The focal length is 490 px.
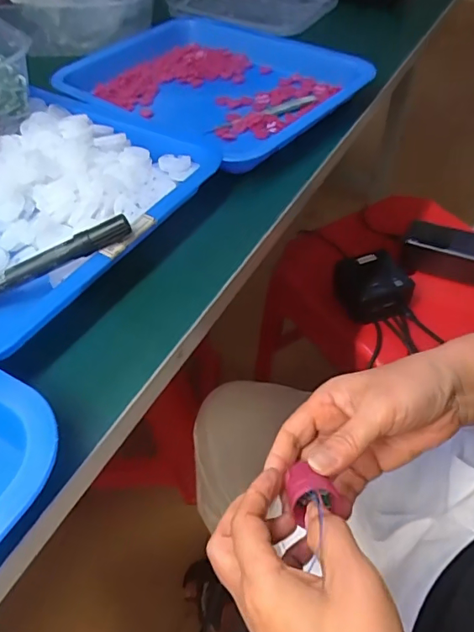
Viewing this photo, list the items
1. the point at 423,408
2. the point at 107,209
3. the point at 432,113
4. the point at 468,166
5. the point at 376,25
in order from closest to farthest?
1. the point at 423,408
2. the point at 107,209
3. the point at 376,25
4. the point at 432,113
5. the point at 468,166

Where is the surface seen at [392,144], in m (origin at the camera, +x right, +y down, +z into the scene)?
(0.474, -0.520, 1.481)

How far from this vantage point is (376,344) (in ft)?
1.992

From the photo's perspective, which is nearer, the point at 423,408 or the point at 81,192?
the point at 423,408

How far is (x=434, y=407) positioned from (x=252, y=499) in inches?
5.11

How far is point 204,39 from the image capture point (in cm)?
59.3

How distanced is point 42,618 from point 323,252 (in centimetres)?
79.9

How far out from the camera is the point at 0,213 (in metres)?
0.376

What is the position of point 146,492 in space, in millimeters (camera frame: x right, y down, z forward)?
(-180, 351, 971)

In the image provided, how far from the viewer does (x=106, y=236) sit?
1.045 ft

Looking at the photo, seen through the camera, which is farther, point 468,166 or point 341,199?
point 468,166

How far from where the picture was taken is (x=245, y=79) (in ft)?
1.735

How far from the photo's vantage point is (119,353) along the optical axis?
1.056 feet

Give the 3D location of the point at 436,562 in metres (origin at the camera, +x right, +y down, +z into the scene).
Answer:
(0.151, 0.186, 0.368)

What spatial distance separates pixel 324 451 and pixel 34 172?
0.996 ft

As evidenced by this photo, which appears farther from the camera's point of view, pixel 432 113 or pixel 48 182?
pixel 432 113

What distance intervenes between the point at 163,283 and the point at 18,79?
0.228 metres

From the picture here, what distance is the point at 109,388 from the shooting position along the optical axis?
0.302 meters

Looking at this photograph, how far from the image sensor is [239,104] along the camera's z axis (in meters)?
0.491

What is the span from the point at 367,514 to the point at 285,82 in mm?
437

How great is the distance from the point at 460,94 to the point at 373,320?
99.0 centimetres

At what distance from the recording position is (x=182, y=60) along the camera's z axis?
55.5 centimetres

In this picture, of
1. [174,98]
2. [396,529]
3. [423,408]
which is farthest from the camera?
[174,98]
